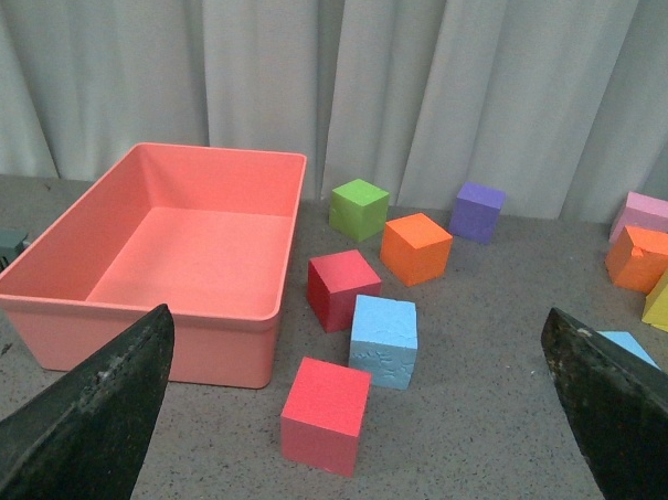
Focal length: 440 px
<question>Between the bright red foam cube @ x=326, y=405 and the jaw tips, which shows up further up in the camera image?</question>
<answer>the jaw tips</answer>
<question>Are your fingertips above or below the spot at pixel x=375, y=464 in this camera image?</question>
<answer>above</answer>
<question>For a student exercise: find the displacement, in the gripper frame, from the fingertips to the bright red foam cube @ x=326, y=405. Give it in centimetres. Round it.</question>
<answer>left: 0, down: 21 and forward: 15</answer>
